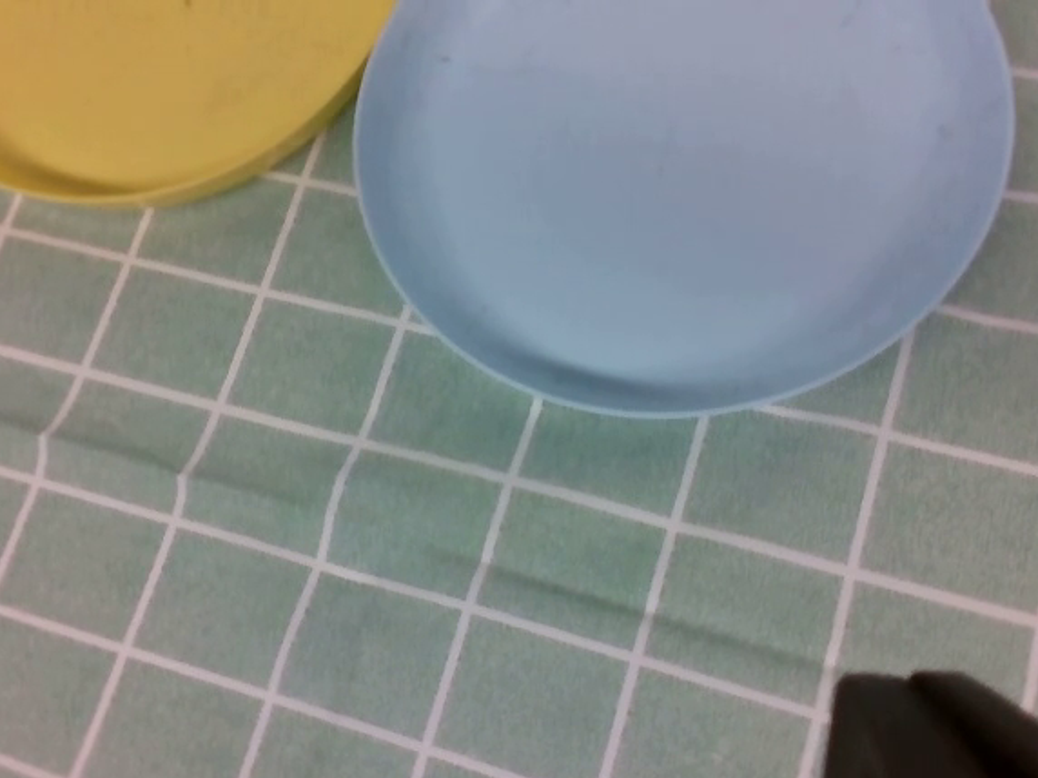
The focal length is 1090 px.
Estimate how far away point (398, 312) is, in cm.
34.2
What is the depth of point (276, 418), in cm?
33.9
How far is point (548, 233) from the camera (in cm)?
34.1
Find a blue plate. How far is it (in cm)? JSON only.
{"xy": [679, 182], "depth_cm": 34.0}
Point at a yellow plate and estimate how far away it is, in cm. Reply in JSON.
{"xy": [137, 75], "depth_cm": 37.8}
